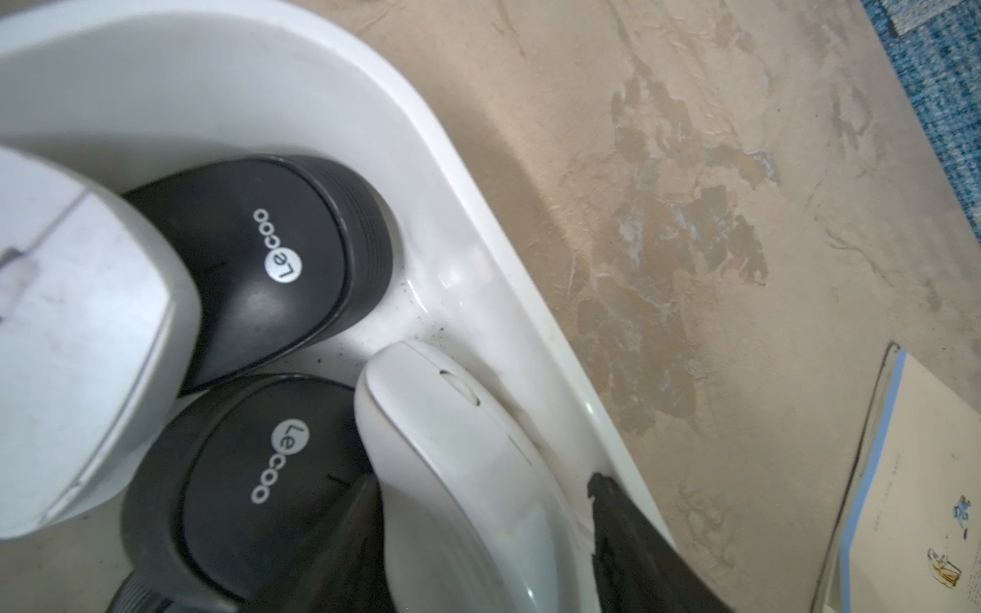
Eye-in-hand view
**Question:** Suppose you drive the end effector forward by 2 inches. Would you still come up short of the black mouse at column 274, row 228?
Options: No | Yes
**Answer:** No

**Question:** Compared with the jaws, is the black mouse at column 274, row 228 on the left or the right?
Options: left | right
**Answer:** left

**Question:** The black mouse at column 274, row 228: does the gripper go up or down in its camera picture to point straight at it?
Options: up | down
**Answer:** up

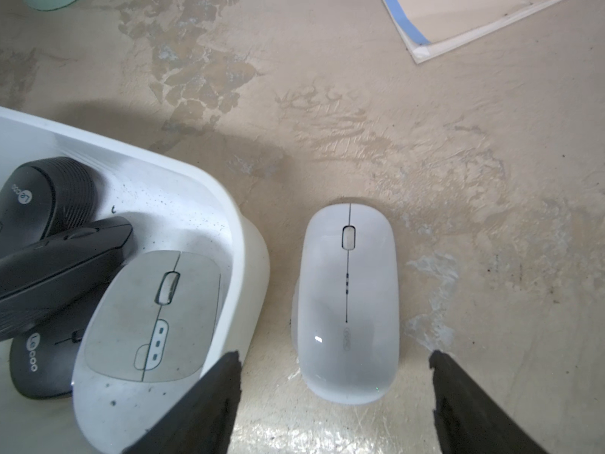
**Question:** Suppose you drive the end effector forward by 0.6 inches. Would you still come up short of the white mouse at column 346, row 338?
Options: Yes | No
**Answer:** Yes

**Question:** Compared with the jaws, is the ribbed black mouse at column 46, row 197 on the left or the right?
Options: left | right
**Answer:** left

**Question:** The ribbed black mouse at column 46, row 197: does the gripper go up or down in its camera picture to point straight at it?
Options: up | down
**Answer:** up

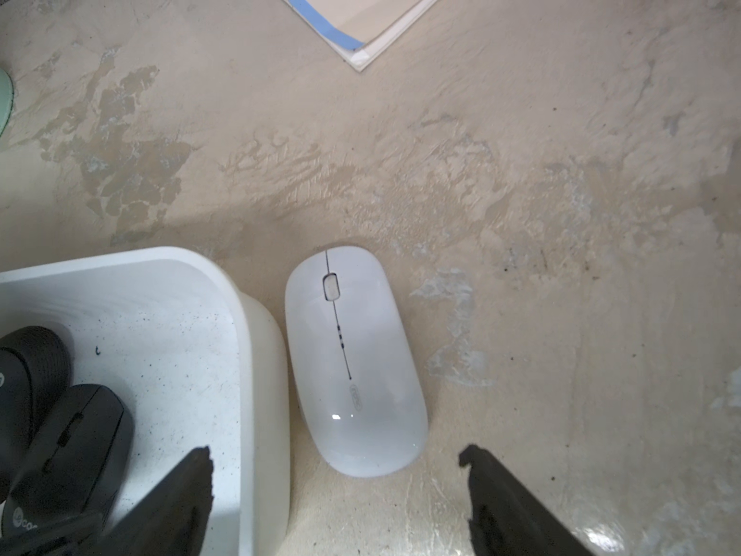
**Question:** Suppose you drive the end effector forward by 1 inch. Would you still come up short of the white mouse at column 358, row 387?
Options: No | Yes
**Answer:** Yes

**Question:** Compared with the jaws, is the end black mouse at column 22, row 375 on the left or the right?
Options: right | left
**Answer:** left

